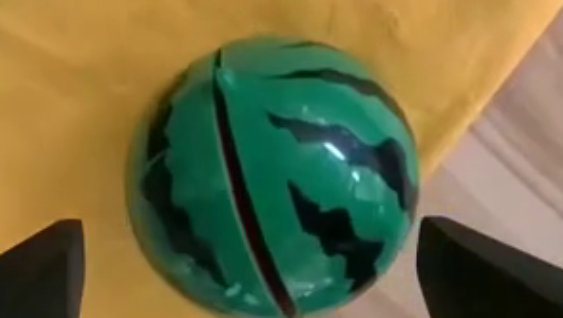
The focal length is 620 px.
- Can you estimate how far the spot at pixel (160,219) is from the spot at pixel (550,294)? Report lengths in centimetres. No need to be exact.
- 7 cm
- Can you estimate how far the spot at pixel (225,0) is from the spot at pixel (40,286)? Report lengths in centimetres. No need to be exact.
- 9 cm
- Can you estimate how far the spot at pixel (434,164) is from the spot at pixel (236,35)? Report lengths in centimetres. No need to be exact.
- 6 cm
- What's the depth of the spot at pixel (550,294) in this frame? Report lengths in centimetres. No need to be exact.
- 8 cm
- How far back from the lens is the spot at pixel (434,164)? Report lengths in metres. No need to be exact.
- 0.17 m
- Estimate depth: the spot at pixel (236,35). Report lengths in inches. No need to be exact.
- 6 in
